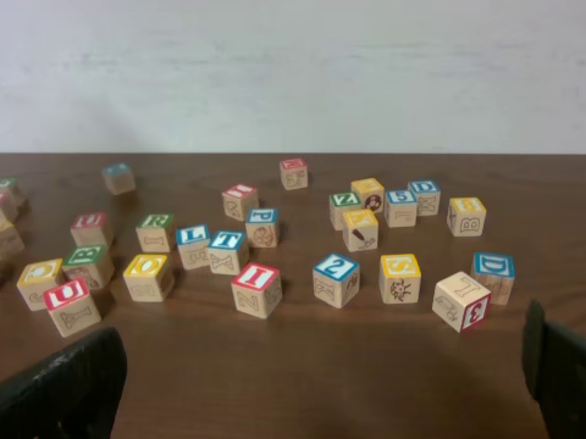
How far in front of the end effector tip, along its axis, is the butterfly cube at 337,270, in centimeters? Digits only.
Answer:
21.0
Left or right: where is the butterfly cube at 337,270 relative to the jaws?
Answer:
right
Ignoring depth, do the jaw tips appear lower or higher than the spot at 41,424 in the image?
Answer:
higher
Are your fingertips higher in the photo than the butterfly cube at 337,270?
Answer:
no
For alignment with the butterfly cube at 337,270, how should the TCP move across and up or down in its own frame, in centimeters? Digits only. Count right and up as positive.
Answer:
(1.2, -10.5)
